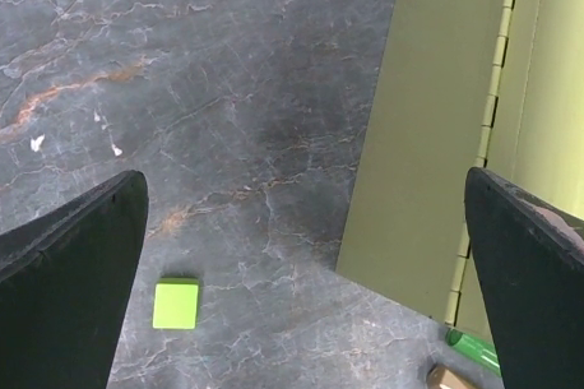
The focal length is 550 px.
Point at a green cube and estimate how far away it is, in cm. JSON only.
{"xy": [176, 290], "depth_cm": 31.8}
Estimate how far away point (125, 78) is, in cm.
35.5
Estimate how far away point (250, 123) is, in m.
0.367
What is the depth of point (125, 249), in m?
0.130
